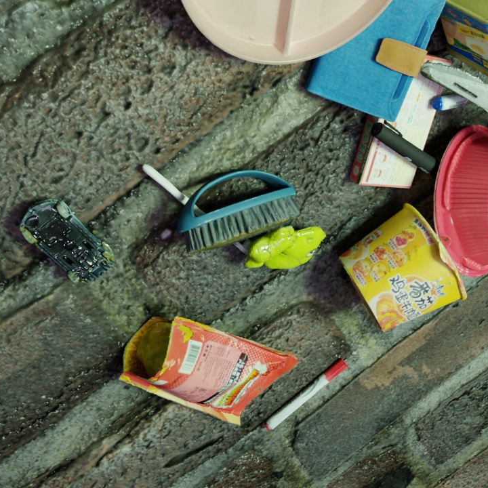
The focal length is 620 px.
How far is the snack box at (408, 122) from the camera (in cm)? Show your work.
Edge pixels: (427, 55), (381, 186)
Actual size across the view ≈ 16.1 cm
Apparent size = √((427 − 381)² + (186 − 55)²) = 139 px
Depth = focal length × actual size ÷ apparent size = 620 × 16.1 ÷ 139 = 71.8 cm
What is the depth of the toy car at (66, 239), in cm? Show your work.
Edge pixels: (30, 206), (100, 275)
Actual size across the view ≈ 9.8 cm
Apparent size = √((100 − 30)² + (275 − 206)²) = 98 px
Depth = focal length × actual size ÷ apparent size = 620 × 9.8 ÷ 98 = 62.0 cm
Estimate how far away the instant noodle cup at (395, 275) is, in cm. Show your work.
Edge pixels: (405, 204), (463, 299)
Actual size across the view ≈ 13.8 cm
Apparent size = √((463 − 405)² + (299 − 204)²) = 111 px
Depth = focal length × actual size ÷ apparent size = 620 × 13.8 ÷ 111 = 77.1 cm
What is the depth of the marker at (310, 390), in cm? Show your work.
Edge pixels: (265, 428), (344, 361)
Actual size across the view ≈ 14.7 cm
Apparent size = √((344 − 265)² + (428 − 361)²) = 104 px
Depth = focal length × actual size ÷ apparent size = 620 × 14.7 ÷ 104 = 87.6 cm
